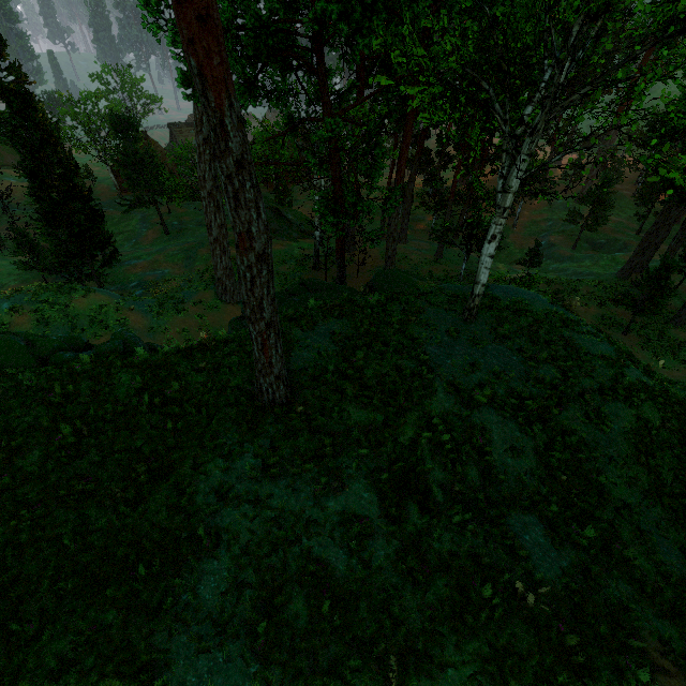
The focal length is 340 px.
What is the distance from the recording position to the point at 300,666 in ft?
18.9

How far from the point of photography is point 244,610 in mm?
6344

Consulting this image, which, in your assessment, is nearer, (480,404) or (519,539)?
(519,539)

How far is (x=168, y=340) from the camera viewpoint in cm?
2361

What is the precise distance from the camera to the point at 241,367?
1099 cm

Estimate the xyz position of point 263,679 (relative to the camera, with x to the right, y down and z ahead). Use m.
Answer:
(-1.32, 5.54, 5.65)

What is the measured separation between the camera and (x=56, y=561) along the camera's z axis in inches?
267

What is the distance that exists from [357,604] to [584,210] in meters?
61.1

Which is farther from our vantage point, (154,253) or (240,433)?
(154,253)

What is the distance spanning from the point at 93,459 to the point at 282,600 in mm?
5681

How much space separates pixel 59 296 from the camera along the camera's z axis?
71.8 feet

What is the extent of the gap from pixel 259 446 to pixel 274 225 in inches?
1478

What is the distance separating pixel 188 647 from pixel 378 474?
4803 mm

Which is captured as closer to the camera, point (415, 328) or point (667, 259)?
point (415, 328)

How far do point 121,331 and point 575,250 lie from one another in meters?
48.3

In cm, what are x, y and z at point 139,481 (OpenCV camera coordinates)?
(-474, 324, 800)

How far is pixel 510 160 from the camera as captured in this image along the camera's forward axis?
1066 cm

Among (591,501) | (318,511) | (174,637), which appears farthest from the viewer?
(591,501)

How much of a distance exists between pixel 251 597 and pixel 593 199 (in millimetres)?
48519

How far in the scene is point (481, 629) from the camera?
6.38m

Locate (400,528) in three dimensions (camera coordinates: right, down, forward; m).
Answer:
(1.27, 4.10, 7.57)

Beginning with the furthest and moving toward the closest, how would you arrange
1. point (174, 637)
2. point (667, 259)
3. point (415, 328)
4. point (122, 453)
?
point (667, 259), point (415, 328), point (122, 453), point (174, 637)

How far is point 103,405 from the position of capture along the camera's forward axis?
9711 millimetres
